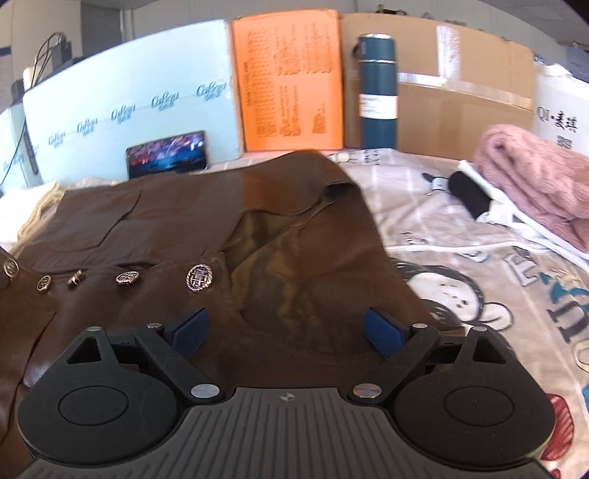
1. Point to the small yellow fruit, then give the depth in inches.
No small yellow fruit in view
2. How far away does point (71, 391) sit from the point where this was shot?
Around 1.7 inches
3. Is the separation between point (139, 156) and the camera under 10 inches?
No
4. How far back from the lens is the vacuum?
No vacuum visible
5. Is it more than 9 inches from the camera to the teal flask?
Yes
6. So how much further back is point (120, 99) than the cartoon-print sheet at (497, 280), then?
Around 8.6 inches
